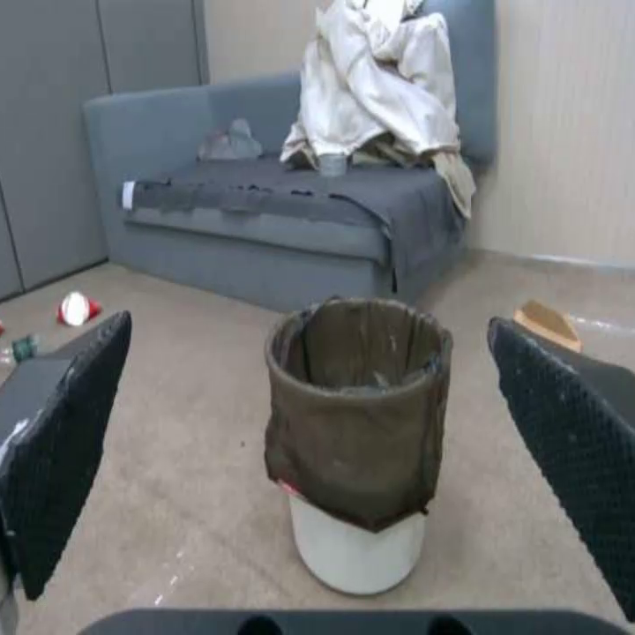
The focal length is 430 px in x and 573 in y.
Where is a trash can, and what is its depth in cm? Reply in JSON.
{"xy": [357, 367], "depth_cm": 71.2}
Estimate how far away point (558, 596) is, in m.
0.552
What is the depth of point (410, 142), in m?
1.320
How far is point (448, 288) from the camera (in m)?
1.369
